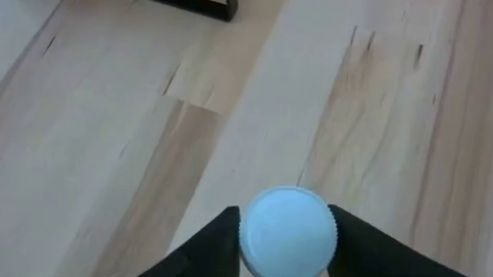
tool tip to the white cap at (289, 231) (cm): 2.1
